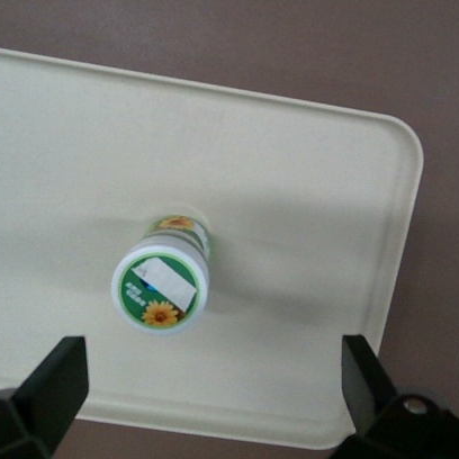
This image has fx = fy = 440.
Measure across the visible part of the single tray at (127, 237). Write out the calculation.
Physical size ~ 27.2 cm
Endpoints: (96, 421), (156, 76)
Apparent size = sqrt((156 - 96)**2 + (421 - 76)**2) = 350 px
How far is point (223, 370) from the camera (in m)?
0.34
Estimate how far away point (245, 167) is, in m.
0.32
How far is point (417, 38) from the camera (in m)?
0.31
